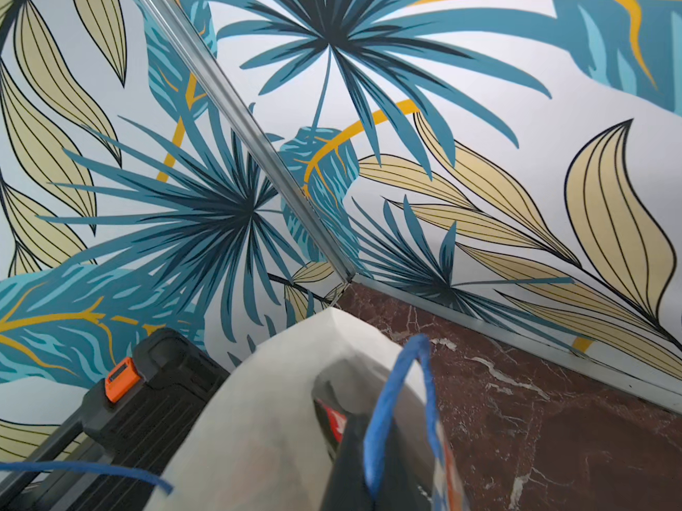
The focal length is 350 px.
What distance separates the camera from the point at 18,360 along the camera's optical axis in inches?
21.40

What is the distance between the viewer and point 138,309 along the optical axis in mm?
621

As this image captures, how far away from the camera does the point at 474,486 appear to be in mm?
445

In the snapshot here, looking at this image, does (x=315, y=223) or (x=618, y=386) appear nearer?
(x=618, y=386)

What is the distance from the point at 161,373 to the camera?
47.3 cm

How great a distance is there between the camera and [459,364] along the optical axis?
1.824 ft

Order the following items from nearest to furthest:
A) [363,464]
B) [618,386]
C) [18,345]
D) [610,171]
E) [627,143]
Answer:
[363,464]
[627,143]
[610,171]
[618,386]
[18,345]

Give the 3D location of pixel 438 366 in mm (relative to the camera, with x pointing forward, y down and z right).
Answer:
(571, 168, 163)

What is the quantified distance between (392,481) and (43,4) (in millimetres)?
666

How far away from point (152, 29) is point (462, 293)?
63.0 centimetres

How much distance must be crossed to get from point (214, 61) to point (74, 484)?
0.577m

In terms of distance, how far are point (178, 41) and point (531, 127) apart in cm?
54.2

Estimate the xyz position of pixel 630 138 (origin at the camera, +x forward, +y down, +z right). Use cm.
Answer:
(25.0, -8.6, 22.9)

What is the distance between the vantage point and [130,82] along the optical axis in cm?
54.9

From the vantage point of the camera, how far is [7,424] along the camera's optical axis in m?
0.552

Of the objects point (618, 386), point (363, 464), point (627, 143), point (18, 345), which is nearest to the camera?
point (363, 464)

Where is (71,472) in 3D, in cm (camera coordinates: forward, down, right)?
(47.5, 24.4, -32.3)

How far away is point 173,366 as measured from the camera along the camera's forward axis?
48.1cm

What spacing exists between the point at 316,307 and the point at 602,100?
2.293ft

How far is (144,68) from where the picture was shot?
0.556 meters

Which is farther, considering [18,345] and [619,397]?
[18,345]

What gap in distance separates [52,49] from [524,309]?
73.4 centimetres

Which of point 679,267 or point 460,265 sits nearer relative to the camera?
point 679,267
